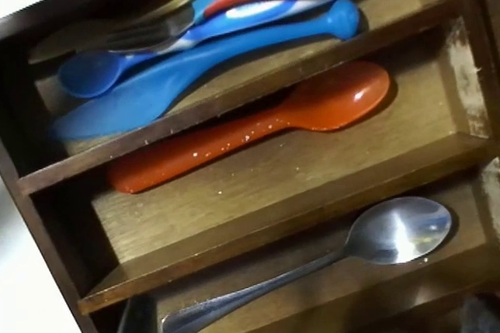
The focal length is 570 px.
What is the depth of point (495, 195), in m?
0.306
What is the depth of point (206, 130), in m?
0.311
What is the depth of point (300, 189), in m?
0.331
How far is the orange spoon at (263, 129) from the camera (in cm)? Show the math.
Actual size: about 16.0 cm
Edge pixels: (117, 190), (390, 77)
Apparent size = sqrt((390 - 117)^2 + (190 - 77)^2) = 295 px
Distance = focal length * actual size / apparent size = 570 * 16.0 / 295 = 30.9 cm
